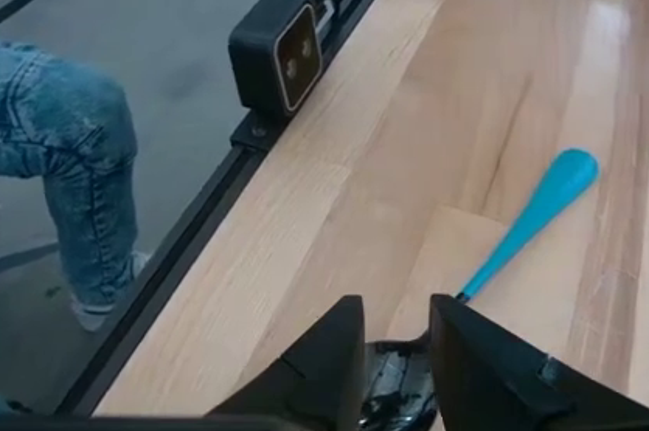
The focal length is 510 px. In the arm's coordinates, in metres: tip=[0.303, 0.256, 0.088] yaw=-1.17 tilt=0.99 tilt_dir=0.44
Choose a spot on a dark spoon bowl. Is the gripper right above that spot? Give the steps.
Dark spoon bowl: at (388, 396)
Spot straight below the gripper: (391, 408)
Error right in the picture ≈ -0.001 m
Error up in the picture ≈ 0.004 m
Picture right, in the arm's axes = (cos(yaw), sin(yaw)) = (cos(-1.17), sin(-1.17)) = (0.390, -0.921)
Picture up, in the arm's axes = (-sin(yaw), cos(yaw)) = (0.921, 0.390)
Move = error right × picture right + error up × picture up = -0.001 × (0.390, -0.921) + 0.004 × (0.921, 0.390) = (0.003, 0.002) m
Goal = tip + move = (0.303, 0.256) + (0.003, 0.002) = (0.306, 0.258) m
Distance to move = √(0.003² + 0.002²) = 0.004 m
Lined up (within 0.02 m)? 0.004 < 0.02, so yes
